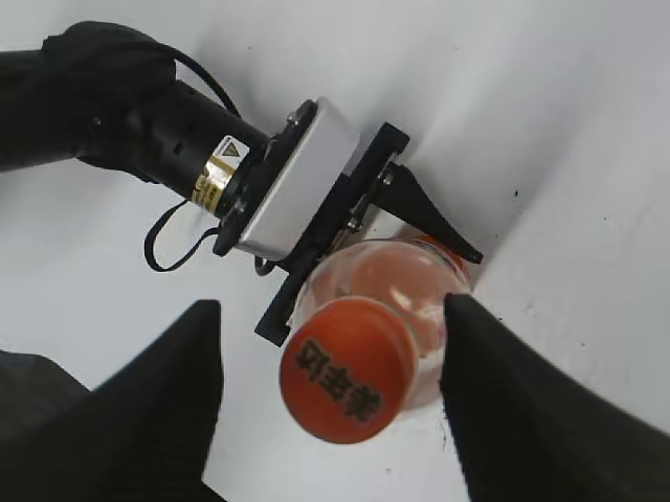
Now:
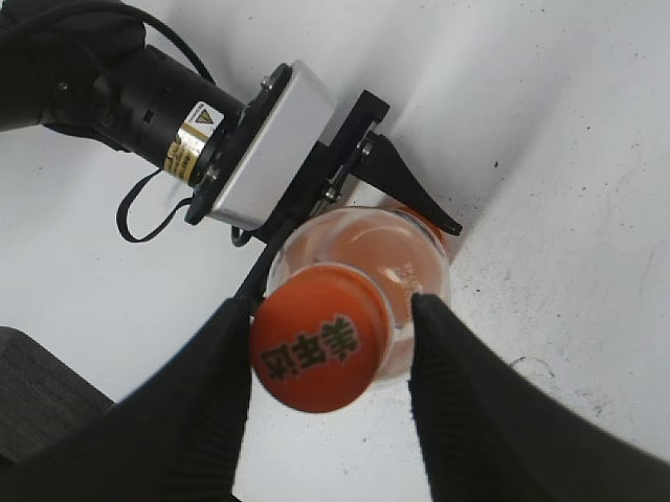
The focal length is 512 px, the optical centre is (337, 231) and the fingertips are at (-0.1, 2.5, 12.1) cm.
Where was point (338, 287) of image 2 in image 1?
[363, 320]
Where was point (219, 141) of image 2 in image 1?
[245, 173]
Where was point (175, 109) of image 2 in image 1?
[203, 142]
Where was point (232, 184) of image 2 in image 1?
[259, 217]
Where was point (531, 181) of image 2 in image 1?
[551, 211]
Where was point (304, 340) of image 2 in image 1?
[330, 374]
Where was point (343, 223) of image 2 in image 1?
[367, 256]
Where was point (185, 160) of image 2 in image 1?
[212, 191]
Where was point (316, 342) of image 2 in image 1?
[342, 374]
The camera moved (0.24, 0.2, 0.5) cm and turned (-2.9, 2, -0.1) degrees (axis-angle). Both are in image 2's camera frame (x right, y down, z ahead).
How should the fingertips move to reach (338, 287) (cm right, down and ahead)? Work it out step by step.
In image 1: (363, 320)
Lens distortion: small
With the camera's turn undone = (363, 320) rotated by (2.9, -2, 0.1) degrees = (345, 293)
Disparity in x = 345 − 338 = 7 px, too small to triangulate
Depth by eye ≈ 10.8 cm
Right of the camera = (x − centre x) × depth ÷ focal length = (338 − 337) × 10.8 ÷ 512 = 0.0 cm
Down from the camera = (y − centre y) × depth ÷ focal length = (287 − 231) × 10.8 ÷ 512 = 1.2 cm
Offset = (right, down, depth) − fingertips = (0.0, 1.2, 10.8) − (-0.1, 2.5, 12.1) = (0.1, -1.3, -1.3) cm
Would closing now pinch that exact spot? maybe
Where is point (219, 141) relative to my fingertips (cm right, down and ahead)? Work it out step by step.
In image 1: (245, 173)
Lens distortion: small
With the camera's turn undone = (245, 173) rotated by (2.9, -2, 0.1) degrees = (226, 146)
Disparity in x = 226 − 219 = 7 px, too small to triangulate
Depth by eye ≈ 26.3 cm
Right of the camera = (x − centre x) × depth ÷ focal length = (219 − 337) × 26.3 ÷ 512 = -6.1 cm
Down from the camera = (y − centre y) × depth ÷ focal length = (141 − 231) × 26.3 ÷ 512 = -4.6 cm
Offset = (right, down, depth) − fingertips = (-6.1, -4.6, 26.3) − (-0.1, 2.5, 12.1) = (-6.0, -7.1, 14.2) cm
Would closing now pinch that exact spot? no
